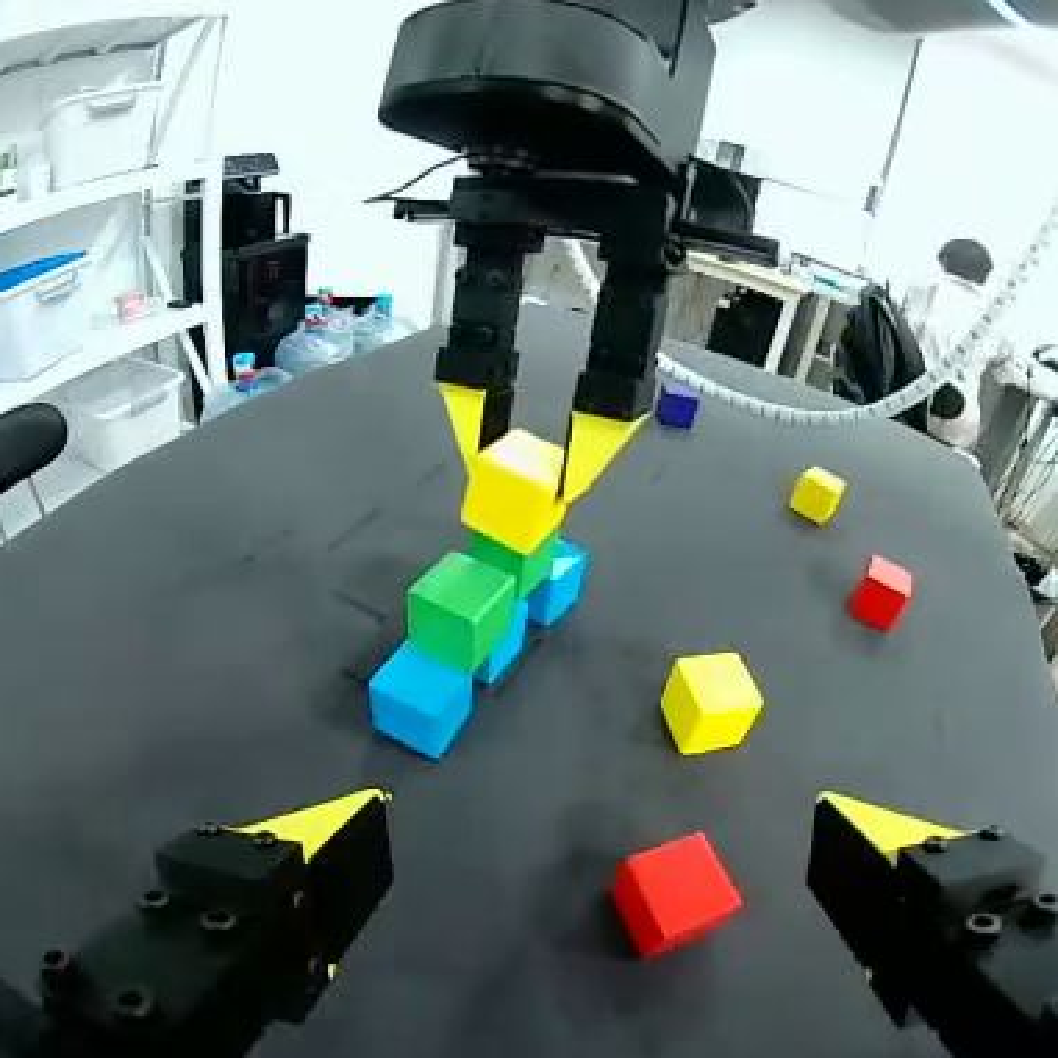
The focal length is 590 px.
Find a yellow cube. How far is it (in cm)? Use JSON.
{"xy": [712, 701], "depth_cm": 23.2}
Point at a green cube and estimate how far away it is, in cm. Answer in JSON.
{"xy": [456, 603], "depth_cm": 20.6}
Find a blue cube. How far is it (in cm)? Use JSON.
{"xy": [420, 701], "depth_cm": 20.5}
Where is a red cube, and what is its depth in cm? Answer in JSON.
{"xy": [673, 892], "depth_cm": 16.6}
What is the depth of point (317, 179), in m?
1.675
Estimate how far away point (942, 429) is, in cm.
170.4
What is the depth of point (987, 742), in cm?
27.7
